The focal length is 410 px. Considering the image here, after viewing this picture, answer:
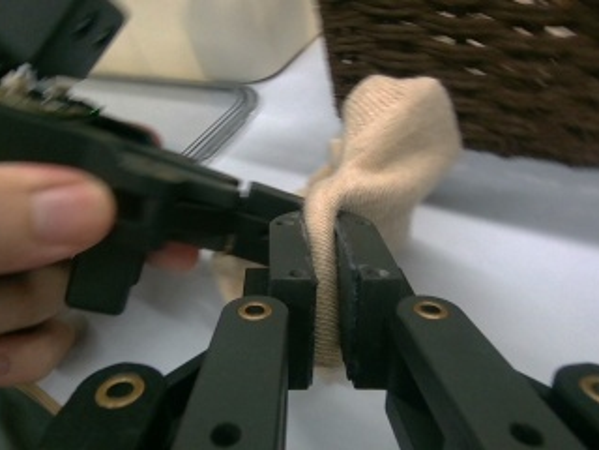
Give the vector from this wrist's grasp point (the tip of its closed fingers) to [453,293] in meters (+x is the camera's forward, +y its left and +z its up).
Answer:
(0.030, -0.049, -0.017)

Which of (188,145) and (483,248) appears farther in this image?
(188,145)

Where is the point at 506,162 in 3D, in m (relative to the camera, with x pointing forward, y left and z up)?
(0.183, -0.091, 0.028)

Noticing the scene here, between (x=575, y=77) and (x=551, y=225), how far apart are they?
0.054 m

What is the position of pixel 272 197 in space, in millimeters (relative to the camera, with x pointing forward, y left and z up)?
(128, 9, 9)

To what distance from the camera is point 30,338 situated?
0.126 metres

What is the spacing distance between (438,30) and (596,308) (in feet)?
0.377

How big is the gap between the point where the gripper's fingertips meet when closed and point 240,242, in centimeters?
2.7

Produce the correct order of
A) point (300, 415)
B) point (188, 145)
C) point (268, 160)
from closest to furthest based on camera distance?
point (300, 415)
point (268, 160)
point (188, 145)

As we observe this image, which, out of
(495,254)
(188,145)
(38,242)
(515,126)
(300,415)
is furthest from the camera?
(188,145)

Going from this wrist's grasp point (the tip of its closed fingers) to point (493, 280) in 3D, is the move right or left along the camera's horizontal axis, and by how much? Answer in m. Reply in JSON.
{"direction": "right", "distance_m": 0.063}

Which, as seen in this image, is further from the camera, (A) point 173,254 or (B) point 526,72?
(B) point 526,72

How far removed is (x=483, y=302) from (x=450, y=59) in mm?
99

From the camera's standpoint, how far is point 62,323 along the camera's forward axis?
0.455 feet

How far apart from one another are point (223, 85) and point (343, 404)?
23.5 centimetres

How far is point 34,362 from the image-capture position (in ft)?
0.412

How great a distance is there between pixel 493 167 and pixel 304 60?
0.169 m

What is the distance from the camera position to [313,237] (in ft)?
0.306

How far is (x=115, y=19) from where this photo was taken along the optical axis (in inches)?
5.06

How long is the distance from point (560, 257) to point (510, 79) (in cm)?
7.1

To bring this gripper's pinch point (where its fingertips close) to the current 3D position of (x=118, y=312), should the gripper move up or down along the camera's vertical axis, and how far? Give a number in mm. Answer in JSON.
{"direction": "down", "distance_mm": 20}

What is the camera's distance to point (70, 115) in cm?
12.5

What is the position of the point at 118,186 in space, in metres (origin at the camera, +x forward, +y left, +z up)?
(0.098, 0.044, 0.009)

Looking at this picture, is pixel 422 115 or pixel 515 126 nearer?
pixel 422 115

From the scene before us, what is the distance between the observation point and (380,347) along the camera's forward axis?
0.243ft

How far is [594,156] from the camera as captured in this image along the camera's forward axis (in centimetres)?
16.3

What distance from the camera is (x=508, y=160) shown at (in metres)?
0.183
